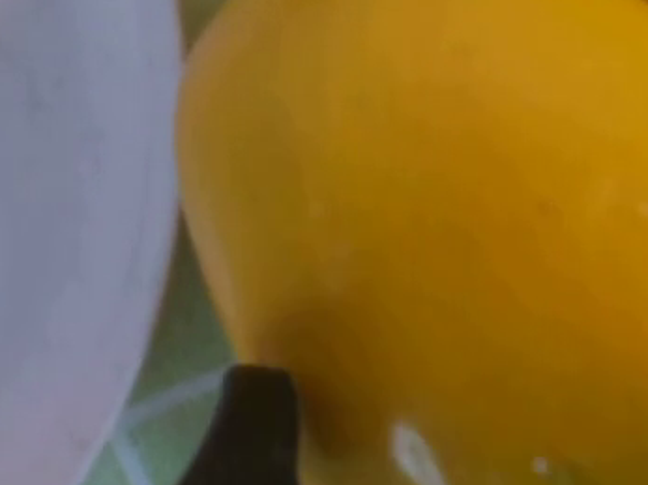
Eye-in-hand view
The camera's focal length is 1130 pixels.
Of the surface at (x=165, y=257) and the yellow fruit at (x=504, y=279), which has the smaller depth?
[a] the surface at (x=165, y=257) [b] the yellow fruit at (x=504, y=279)
=> b
i need the depth for the surface at (x=536, y=442)
[a] 22 centimetres [b] 10 centimetres
=> b
How far off is the surface at (x=396, y=126) from whoever took this picture?
[a] 2 centimetres [b] 23 centimetres [c] 5 centimetres [d] 11 centimetres
=> d
What's the distance from my viewpoint to the surface at (x=448, y=369)?
[a] 1 centimetre [b] 5 centimetres [c] 3 centimetres [d] 11 centimetres
=> d
The surface at (x=523, y=294) — depth?
[a] 6 centimetres [b] 10 centimetres
=> b
